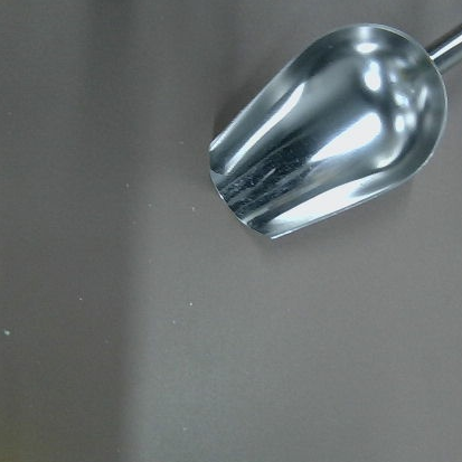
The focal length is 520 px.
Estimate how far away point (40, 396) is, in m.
0.340
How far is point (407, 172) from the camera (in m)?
0.312
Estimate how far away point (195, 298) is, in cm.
34.3
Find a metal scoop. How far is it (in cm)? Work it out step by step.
Position in the image: (345, 124)
Opposite edges: (354, 25), (442, 131)
Apparent size = √((442 − 354)² + (131 − 25)²) = 138 px
Real size ≈ 7.9 cm
Depth = focal length × real size / apparent size = 520 × 7.9 / 138 = 29.8 cm
